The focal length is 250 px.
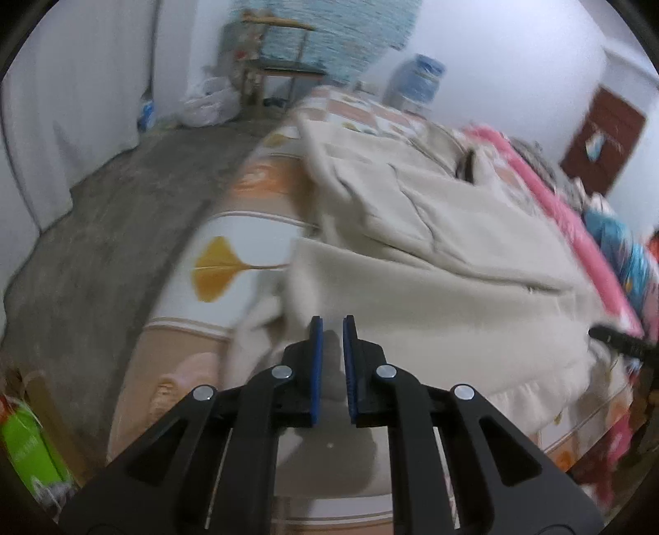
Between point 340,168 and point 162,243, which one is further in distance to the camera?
point 162,243

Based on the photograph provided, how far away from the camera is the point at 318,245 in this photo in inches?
5.60

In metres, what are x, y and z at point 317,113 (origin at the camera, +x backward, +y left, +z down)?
(-0.362, 0.023, -0.242)

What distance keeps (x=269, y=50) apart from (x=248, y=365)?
2.124 m

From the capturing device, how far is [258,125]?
1.373 meters

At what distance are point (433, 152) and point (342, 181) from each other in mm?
216

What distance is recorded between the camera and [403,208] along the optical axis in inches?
7.76

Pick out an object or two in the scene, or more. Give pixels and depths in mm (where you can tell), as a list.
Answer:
- bed sheet (231, 231): 171 mm
- water bottle (420, 82)
- large cream fleece garment (433, 264): 176 mm
- green box (29, 453)

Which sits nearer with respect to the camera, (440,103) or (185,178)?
(185,178)

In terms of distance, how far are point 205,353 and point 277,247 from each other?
85mm

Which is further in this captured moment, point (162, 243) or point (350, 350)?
point (162, 243)

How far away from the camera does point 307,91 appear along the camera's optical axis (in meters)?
1.538

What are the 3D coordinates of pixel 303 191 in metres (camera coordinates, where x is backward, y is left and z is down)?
(-0.215, 0.024, -0.062)

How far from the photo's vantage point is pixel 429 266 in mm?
170

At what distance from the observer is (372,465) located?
0.311 feet

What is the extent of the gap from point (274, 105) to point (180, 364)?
2065mm

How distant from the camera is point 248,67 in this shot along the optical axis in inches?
41.77

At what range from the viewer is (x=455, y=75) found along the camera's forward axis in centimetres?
145.5
